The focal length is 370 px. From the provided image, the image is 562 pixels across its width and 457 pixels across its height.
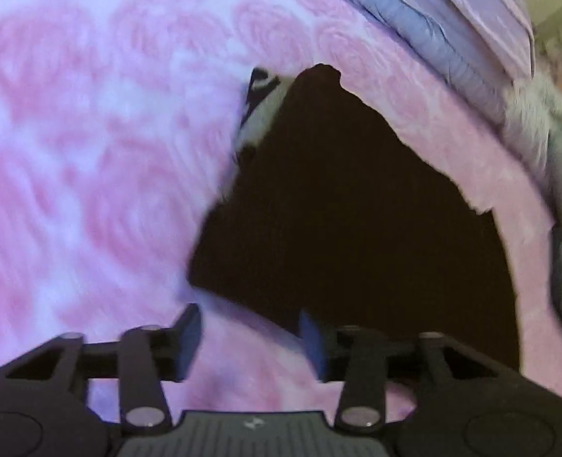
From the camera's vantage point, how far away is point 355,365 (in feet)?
0.27

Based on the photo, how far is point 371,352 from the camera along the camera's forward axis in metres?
0.09

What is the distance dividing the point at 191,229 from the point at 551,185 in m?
0.90

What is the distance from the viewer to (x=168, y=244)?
215mm

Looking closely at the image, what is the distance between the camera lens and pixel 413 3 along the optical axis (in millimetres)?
489

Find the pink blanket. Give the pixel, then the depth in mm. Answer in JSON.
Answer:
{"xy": [42, 132], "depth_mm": 189}

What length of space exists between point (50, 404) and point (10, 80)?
23.5 centimetres

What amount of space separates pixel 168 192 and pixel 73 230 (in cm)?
6.8

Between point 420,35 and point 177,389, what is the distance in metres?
0.63

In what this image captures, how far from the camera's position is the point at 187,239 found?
224 millimetres

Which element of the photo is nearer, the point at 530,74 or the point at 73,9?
the point at 73,9

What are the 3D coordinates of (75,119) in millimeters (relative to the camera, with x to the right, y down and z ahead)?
(-136, -73, 206)

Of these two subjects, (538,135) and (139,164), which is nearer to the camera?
(139,164)

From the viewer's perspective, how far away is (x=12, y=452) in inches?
1.64

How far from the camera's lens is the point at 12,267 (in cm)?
15.4

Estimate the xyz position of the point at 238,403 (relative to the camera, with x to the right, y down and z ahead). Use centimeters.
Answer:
(-2.5, 10.7, 20.3)

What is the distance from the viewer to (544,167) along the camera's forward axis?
2.307 ft

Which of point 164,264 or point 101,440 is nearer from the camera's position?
point 101,440

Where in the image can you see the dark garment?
(362, 225)
